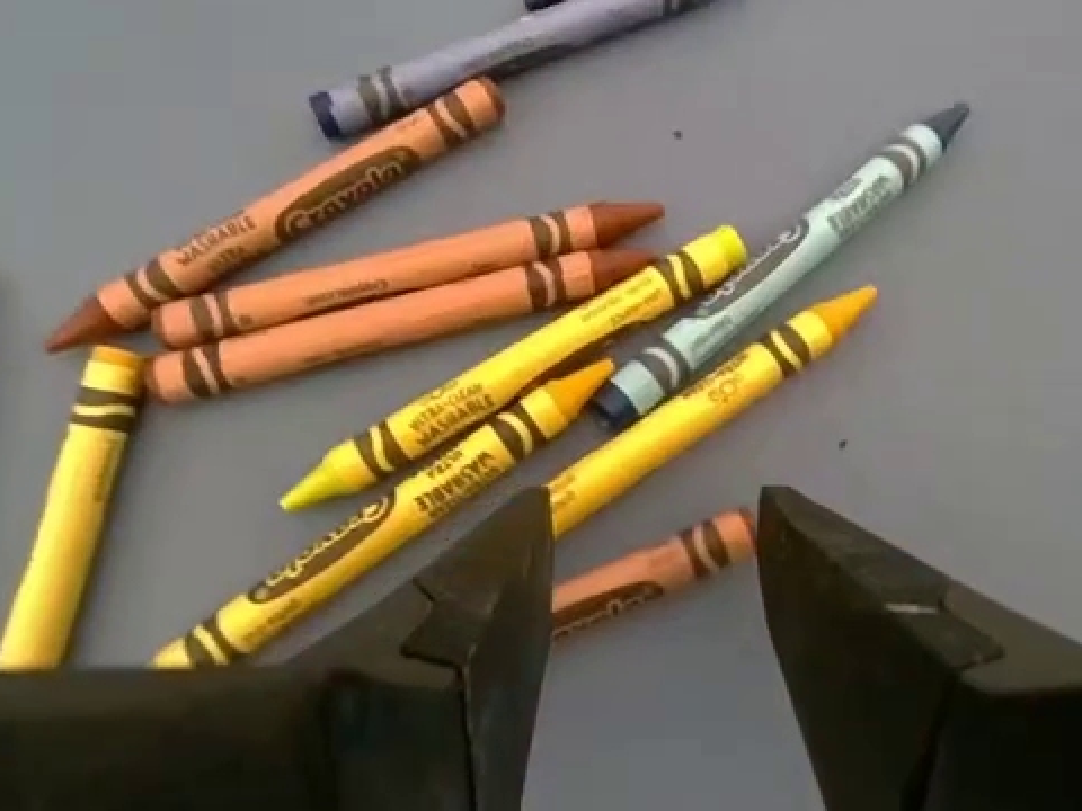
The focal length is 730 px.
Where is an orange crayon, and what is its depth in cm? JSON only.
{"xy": [244, 307], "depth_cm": 12.7}
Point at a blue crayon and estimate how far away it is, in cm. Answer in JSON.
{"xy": [551, 32], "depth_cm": 14.0}
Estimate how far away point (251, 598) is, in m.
0.118
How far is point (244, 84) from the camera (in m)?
0.140
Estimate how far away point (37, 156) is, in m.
0.136
